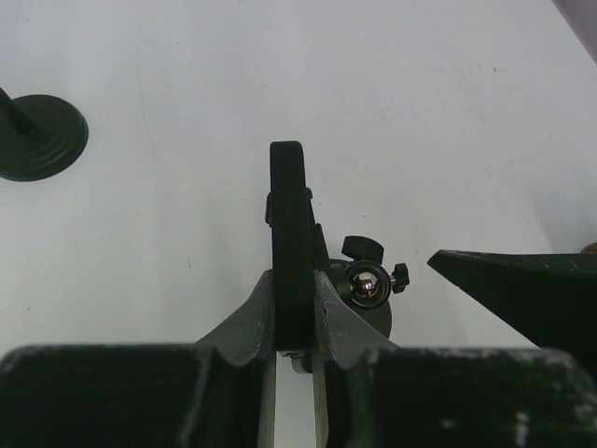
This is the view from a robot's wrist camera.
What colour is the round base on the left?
The round base is black.
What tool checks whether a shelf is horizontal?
A spirit level
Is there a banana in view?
No, there is no banana in view.
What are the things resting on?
A plain, pale surface
Work out which of pixel (182, 335) and pixel (462, 209) is closer to the camera.
pixel (182, 335)
Compute the depth difference, pixel (409, 43) minus the spot at (291, 224). I need it in cm.
41.9
Depth estimate for pixel (459, 347), please. I need it in cm.
3.4
